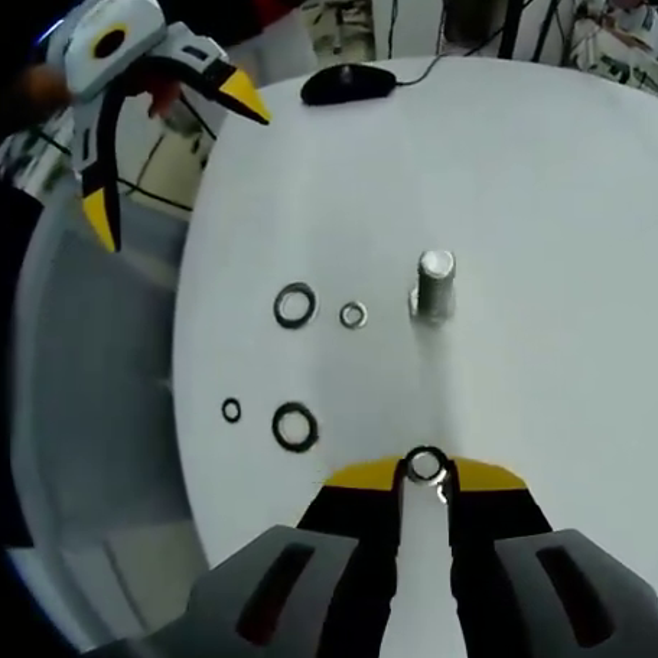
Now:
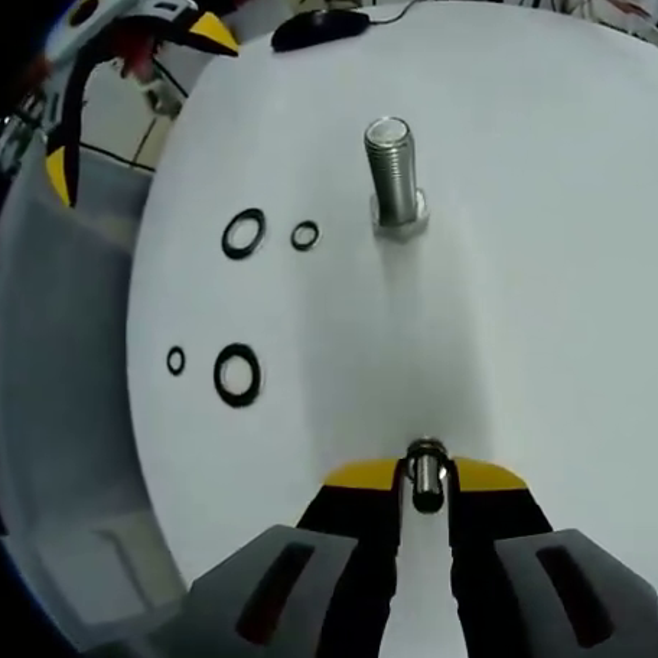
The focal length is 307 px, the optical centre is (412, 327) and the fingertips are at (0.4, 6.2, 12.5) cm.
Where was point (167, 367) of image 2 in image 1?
[222, 414]
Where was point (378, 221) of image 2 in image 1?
[416, 310]
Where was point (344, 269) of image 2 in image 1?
[385, 346]
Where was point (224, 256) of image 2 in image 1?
[276, 324]
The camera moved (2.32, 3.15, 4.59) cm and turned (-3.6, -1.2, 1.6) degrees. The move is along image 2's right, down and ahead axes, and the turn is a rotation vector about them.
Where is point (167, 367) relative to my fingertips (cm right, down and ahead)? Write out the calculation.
Same point in image 1: (222, 414)
Lens distortion: too large to triangulate
Depth ≈ 15.1 cm
Right of the camera ≈ -15.9 cm
Down from the camera ≈ 2.6 cm
Offset = (right, down, depth) - fingertips = (-15.9, 2.6, 15.1) - (0.4, 6.2, 12.5) = (-16.3, -3.6, 2.6) cm
Is that point where the fingertips would close? no
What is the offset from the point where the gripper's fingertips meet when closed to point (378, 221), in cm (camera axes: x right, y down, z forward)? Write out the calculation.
Same point in image 1: (416, 310)
Lens distortion: too large to triangulate
Depth ≈ 15.4 cm
Right of the camera ≈ -1.8 cm
Down from the camera ≈ -5.6 cm
Offset = (right, down, depth) - fingertips = (-1.8, -5.6, 15.4) - (0.4, 6.2, 12.5) = (-2.2, -11.8, 2.9) cm
Is that point where the fingertips would close? no
